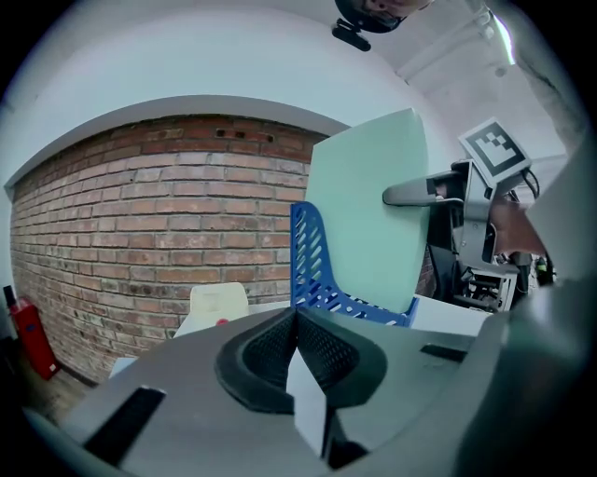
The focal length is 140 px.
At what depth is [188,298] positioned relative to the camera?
1.270 ft

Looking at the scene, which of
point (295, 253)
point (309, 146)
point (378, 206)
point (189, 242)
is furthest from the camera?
point (309, 146)

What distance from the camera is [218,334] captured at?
0.063 m

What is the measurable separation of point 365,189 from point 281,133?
1.618ft

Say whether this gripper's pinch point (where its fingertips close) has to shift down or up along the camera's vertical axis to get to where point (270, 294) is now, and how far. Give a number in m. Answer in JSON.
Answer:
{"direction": "down", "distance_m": 0.151}

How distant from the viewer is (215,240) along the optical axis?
42.3 cm

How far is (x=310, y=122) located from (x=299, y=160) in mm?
158

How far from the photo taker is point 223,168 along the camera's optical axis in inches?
16.80

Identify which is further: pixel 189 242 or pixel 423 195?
pixel 189 242

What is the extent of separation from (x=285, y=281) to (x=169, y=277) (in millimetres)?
411

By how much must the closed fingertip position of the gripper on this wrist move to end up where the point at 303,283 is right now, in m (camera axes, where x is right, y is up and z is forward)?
(0.005, -0.042, 0.183)

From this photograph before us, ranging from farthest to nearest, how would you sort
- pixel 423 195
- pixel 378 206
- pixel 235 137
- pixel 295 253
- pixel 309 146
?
pixel 309 146, pixel 235 137, pixel 295 253, pixel 378 206, pixel 423 195

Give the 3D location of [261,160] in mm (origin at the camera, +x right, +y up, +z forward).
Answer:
(-132, 290, 473)

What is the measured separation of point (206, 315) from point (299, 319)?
0.748 ft

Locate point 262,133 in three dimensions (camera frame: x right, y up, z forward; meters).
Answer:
(-0.137, 0.415, 0.469)

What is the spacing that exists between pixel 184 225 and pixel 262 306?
1.222 feet

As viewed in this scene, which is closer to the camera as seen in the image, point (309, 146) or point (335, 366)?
point (335, 366)

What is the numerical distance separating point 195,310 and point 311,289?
234 mm

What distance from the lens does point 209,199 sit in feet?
1.358

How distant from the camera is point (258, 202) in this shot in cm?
47.3

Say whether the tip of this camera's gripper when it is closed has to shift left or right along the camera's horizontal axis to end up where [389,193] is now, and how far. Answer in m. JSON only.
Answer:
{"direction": "right", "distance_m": 0.111}

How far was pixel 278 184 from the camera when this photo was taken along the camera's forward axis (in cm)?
49.7

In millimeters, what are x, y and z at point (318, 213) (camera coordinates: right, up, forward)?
(40, 49, 266)

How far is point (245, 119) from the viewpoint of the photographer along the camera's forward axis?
1.437 feet

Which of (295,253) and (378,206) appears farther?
(295,253)

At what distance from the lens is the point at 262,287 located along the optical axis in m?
0.478

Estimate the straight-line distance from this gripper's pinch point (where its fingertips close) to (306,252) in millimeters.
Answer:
180
